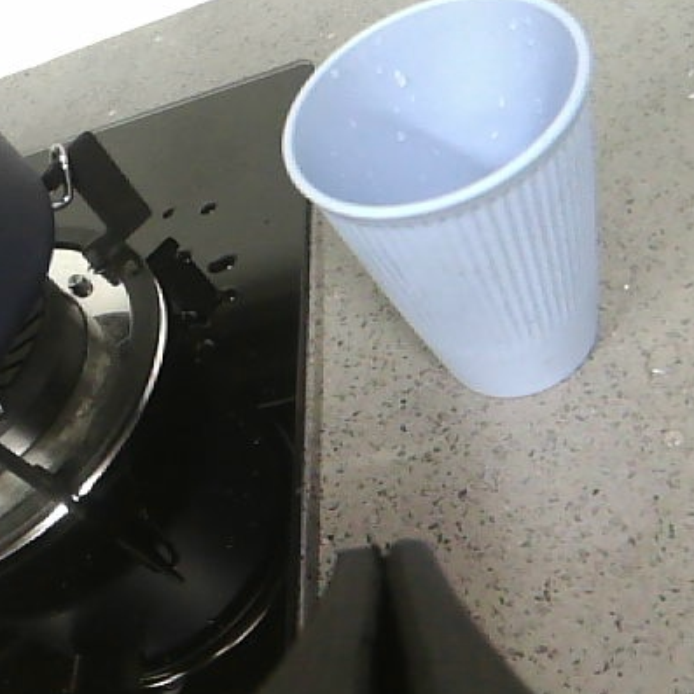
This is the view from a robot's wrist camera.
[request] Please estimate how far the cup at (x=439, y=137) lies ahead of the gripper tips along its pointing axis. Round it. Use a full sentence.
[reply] Depth-wise, along the approach, the cup at (x=439, y=137) lies in front of the fingers by 19 cm.
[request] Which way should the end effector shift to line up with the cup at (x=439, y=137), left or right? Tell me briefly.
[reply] The cup at (x=439, y=137) lies to the gripper's right.
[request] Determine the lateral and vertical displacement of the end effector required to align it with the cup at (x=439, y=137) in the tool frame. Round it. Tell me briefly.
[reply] You'd move 2 cm to the right and 5 cm up.
